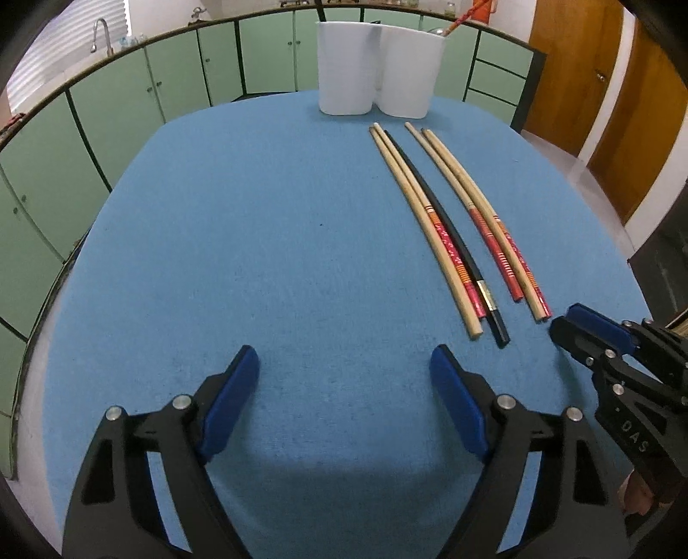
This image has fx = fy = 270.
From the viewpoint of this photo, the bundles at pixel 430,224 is seventeen centimetres away.
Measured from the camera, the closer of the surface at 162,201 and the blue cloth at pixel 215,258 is the blue cloth at pixel 215,258.
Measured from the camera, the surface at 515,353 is twelve centimetres away.
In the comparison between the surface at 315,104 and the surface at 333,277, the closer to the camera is the surface at 333,277.
